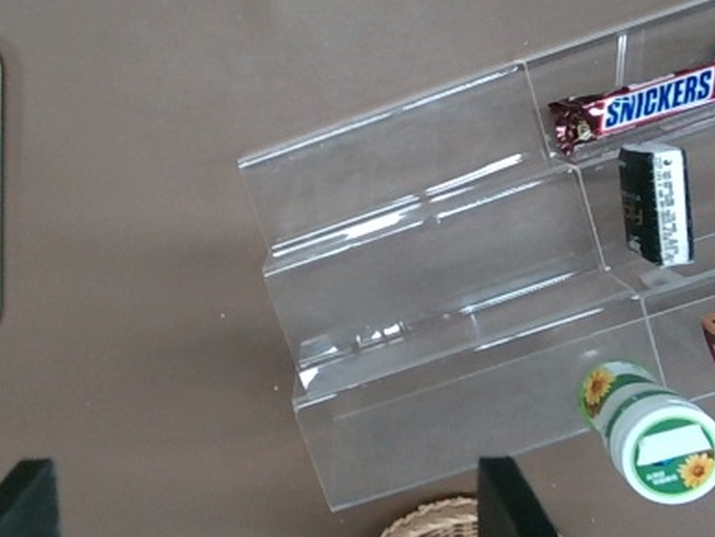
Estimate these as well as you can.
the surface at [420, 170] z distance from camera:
22.8 inches
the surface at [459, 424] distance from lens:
20.9 inches
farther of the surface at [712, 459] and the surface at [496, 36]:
the surface at [496, 36]
